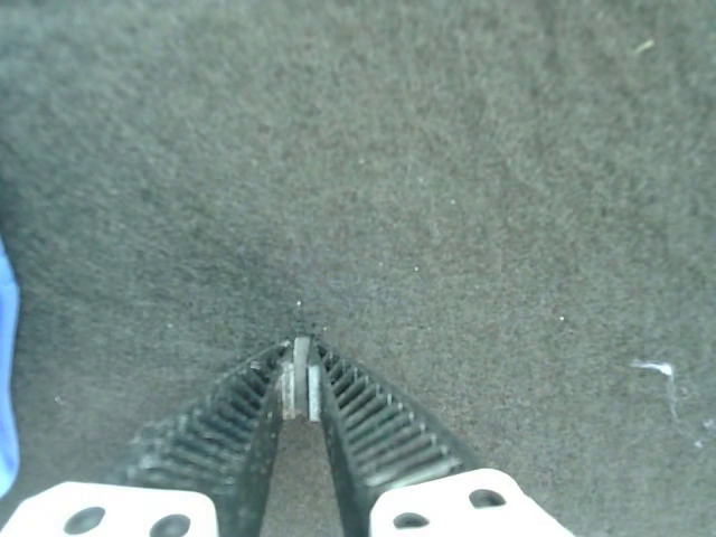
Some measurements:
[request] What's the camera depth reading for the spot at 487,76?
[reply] About 5.3 in.
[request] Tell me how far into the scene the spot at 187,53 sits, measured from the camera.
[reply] About 5.2 in.
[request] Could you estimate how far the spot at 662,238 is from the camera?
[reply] About 6.0 in.
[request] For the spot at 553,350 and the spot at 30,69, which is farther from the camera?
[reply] The spot at 553,350.
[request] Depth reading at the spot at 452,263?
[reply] About 6.0 in.
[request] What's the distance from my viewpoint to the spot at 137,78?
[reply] About 5.3 in.
